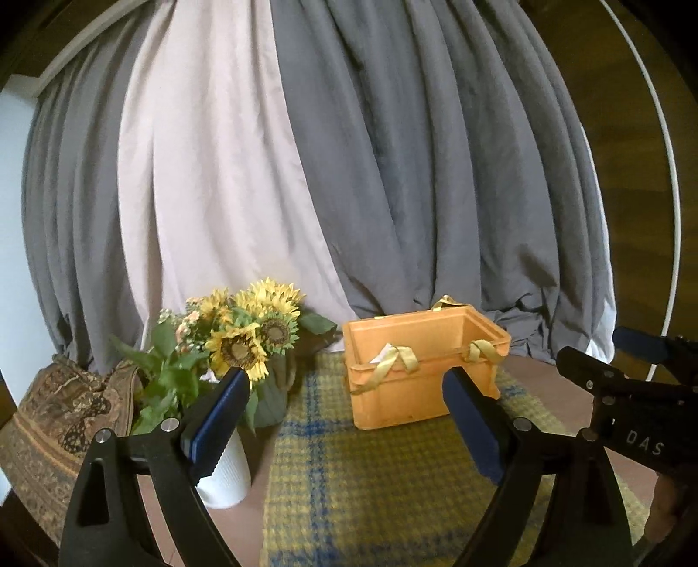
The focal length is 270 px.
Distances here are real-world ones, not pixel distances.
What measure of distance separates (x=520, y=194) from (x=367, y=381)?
19.18 inches

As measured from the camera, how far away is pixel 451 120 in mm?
423

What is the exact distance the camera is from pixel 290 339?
386 mm

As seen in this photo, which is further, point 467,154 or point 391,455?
point 467,154

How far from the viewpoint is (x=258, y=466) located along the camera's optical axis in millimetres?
366

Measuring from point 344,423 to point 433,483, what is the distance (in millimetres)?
205

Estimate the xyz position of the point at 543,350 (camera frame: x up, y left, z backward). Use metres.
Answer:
(-0.141, -0.515, -0.545)

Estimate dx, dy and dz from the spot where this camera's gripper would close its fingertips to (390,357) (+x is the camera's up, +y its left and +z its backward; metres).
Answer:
(-0.057, -0.067, -0.258)

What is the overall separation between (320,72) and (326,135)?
0.151 meters

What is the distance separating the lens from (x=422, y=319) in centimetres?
56.4

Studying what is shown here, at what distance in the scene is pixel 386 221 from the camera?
504 millimetres

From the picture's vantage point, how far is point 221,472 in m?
0.263

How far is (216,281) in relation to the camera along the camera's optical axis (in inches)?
19.74

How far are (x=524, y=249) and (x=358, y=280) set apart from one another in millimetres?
388

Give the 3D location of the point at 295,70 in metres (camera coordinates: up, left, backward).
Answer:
(0.492, 0.109, -0.421)

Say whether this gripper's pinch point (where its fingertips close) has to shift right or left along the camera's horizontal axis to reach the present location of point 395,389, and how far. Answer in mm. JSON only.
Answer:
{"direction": "right", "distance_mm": 83}

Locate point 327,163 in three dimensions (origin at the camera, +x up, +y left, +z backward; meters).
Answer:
(0.266, 0.035, -0.490)

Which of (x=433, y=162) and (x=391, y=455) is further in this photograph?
(x=433, y=162)

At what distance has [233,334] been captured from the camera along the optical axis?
341mm

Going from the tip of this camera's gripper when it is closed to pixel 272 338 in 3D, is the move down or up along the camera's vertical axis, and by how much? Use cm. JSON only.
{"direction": "down", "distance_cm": 2.7}

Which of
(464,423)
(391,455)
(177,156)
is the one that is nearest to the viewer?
(464,423)

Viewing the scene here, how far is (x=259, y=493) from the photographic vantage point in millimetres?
311

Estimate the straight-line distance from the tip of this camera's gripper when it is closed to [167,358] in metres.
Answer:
0.275

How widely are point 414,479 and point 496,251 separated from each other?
0.516 metres

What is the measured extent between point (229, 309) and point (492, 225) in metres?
0.572

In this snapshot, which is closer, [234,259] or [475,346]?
[475,346]

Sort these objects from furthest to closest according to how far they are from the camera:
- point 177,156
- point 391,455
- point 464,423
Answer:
point 177,156, point 391,455, point 464,423
